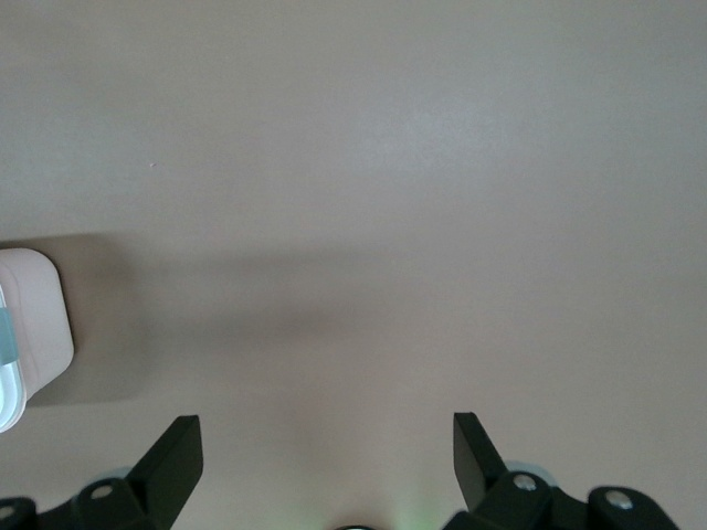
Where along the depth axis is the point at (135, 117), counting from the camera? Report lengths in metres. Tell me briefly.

The point at (135, 117) has a depth from the camera of 0.578 m.

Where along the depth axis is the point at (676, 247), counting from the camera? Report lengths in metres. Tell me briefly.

The point at (676, 247) has a depth from the camera of 0.588 m.

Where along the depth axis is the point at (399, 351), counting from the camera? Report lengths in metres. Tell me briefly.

The point at (399, 351) has a depth from the camera of 0.631 m.

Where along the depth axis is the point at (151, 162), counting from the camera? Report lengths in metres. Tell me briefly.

The point at (151, 162) has a depth from the camera of 0.590 m.

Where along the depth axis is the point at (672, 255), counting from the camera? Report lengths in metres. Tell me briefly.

The point at (672, 255) has a depth from the camera of 0.590 m.

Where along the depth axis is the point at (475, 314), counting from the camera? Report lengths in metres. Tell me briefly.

The point at (475, 314) has a depth from the camera of 0.616 m.

